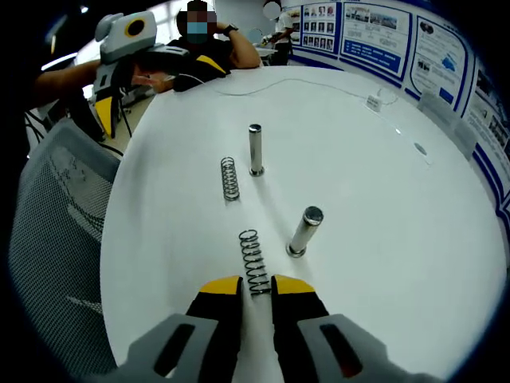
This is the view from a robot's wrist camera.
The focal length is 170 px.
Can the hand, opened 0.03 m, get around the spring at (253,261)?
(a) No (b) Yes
b
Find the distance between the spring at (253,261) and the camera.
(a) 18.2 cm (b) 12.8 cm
b
